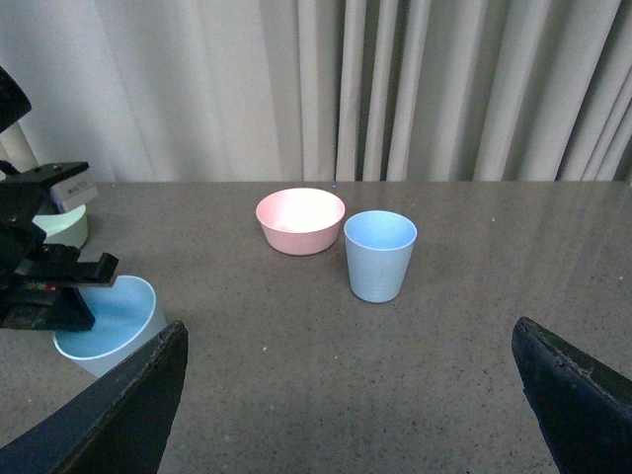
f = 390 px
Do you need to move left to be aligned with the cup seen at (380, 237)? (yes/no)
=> no
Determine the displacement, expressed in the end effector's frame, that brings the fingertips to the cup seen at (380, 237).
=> 66 mm right, 156 mm down, 325 mm forward
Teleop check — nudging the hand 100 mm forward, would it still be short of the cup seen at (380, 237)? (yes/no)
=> yes
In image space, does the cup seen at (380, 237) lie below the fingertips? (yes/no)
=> no
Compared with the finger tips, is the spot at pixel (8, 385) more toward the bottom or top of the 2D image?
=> bottom
